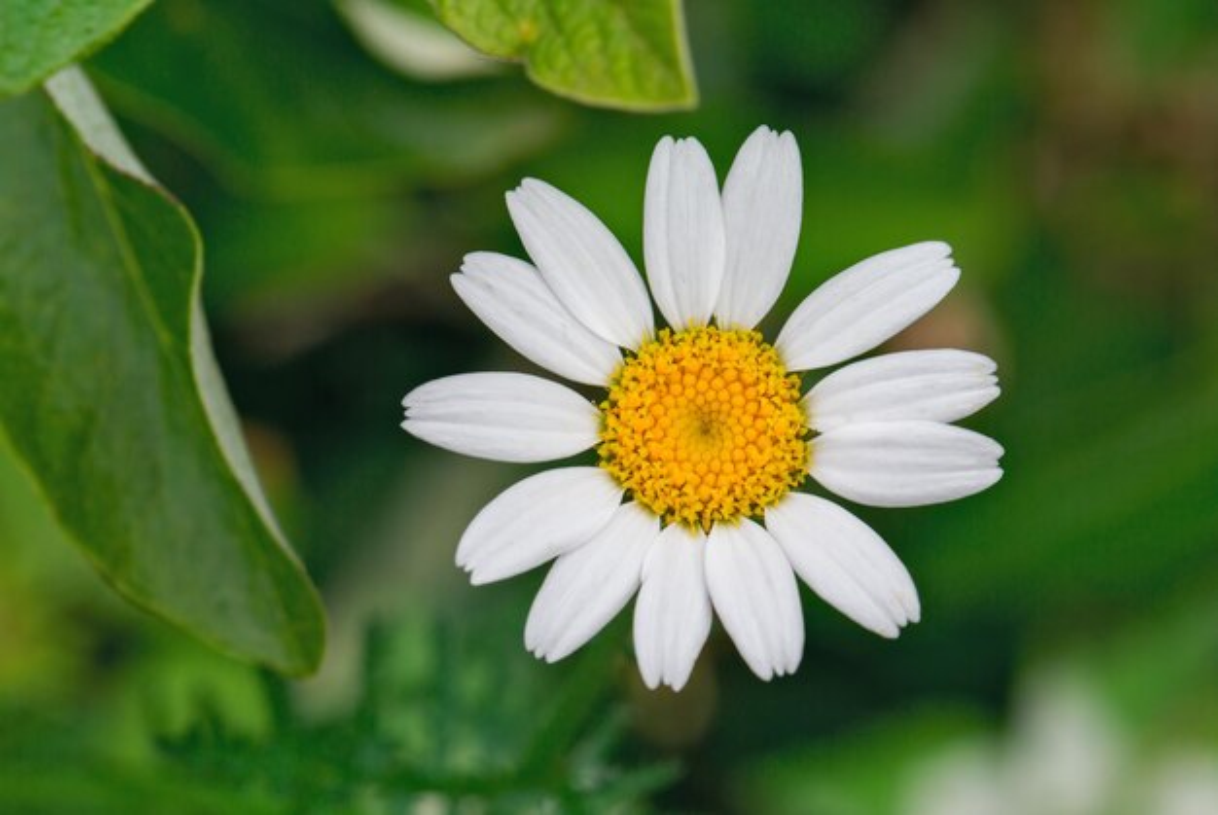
How wide is the yellow disc floret, so I know how far to open the claw?

Approx. 0.4 in

would the daisy flower located at (707, 419) be more than 0.5 in across
Return a boolean.

True

What distance is the yellow disc floret from the camera at?

Approx. 5.1 in

what depth is the white daisy petal located at (759, 226) at

Approx. 5.1 in

